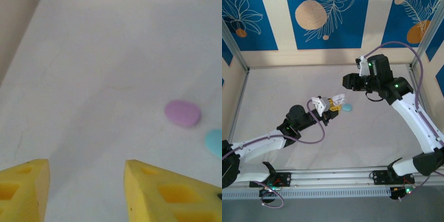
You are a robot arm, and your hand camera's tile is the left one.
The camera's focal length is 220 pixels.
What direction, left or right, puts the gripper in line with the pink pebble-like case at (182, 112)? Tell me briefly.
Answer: I'm going with right.
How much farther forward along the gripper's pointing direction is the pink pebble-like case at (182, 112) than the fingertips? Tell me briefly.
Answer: 25.7 cm.
